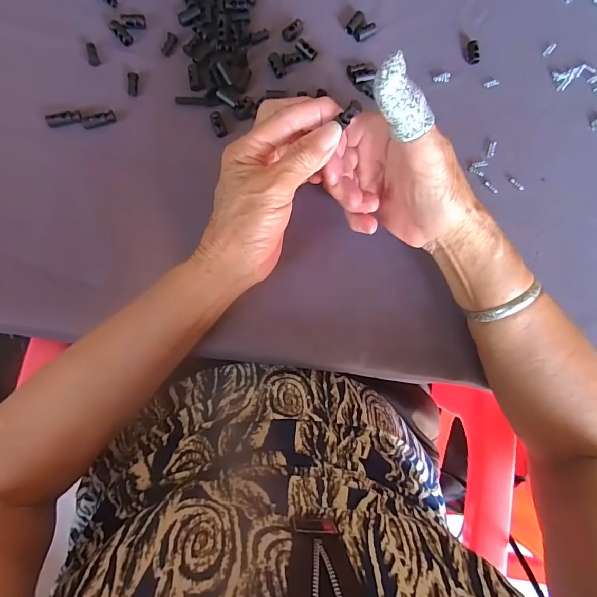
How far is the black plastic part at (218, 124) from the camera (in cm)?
31.0
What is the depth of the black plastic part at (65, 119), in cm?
29.6
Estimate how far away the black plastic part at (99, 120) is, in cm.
30.0
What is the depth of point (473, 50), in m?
0.34
